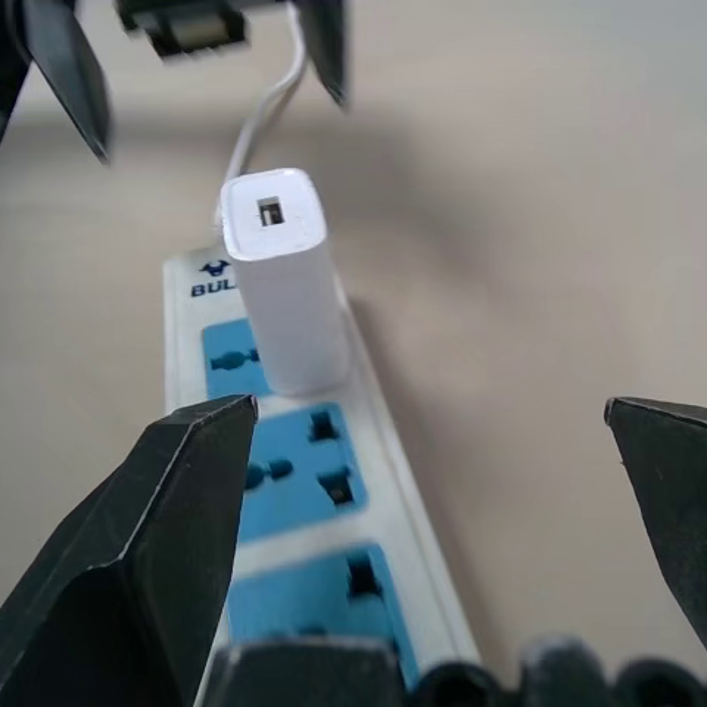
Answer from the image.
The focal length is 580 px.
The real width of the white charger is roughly 0.023m.
